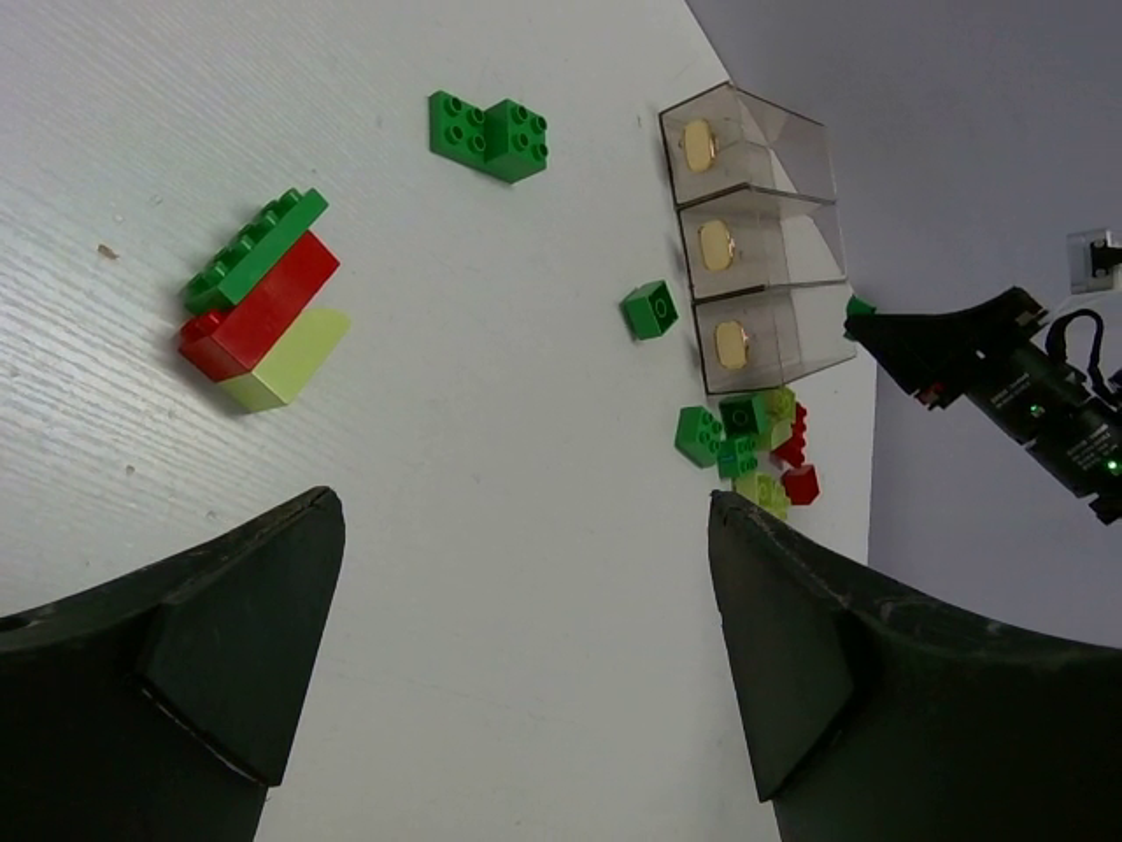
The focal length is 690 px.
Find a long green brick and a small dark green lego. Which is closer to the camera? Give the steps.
Long green brick: at (235, 271), depth: about 25.4 cm
Small dark green lego: at (649, 307), depth: about 48.4 cm
Comparison: 25.4 < 48.4
Closer: long green brick
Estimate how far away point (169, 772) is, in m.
0.082
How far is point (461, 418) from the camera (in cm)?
37.3
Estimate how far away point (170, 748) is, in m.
0.082
